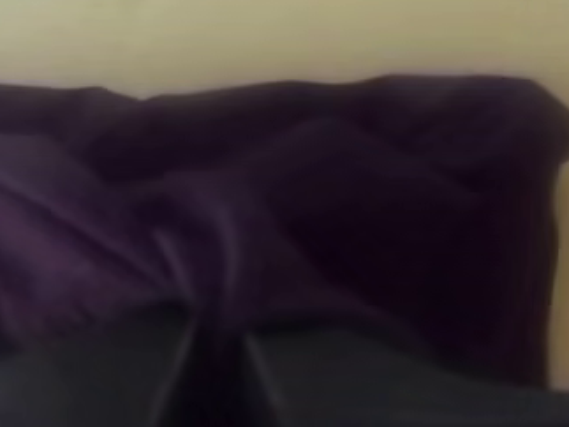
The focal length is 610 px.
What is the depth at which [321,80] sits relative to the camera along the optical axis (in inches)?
9.70

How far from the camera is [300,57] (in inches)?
10.03

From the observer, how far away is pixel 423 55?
0.772 feet

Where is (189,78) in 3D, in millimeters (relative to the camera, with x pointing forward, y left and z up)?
(270, 43, 62)

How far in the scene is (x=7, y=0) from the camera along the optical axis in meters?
0.352

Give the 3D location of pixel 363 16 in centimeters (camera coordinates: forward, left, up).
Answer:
(25.2, -3.6, 8.5)

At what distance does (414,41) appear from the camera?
23.9 centimetres

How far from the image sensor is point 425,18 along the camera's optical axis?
241 mm

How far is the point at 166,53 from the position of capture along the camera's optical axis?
0.281 m

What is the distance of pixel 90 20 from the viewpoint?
0.312 m

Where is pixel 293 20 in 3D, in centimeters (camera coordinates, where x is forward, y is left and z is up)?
(26.4, -0.5, 8.7)

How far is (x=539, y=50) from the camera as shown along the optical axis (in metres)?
0.219
